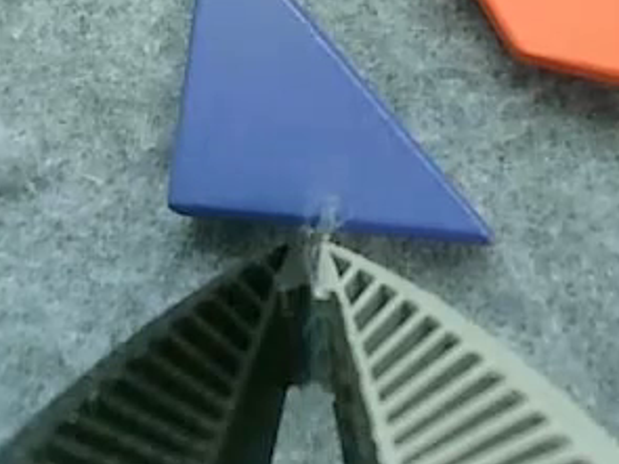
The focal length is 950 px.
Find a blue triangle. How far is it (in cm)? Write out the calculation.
Location: (286, 139)
Endpoints: (190, 213), (356, 71)
Span in pixels = √((356 - 190)² + (213 - 71)²) = 218 px
True span ≈ 3.1 cm
Distance = focal length · true span / span in pixels = 950 · 3.1 / 218 = 13.5 cm
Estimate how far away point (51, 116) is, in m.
0.15
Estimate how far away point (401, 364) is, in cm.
10.0
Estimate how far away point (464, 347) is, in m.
0.10
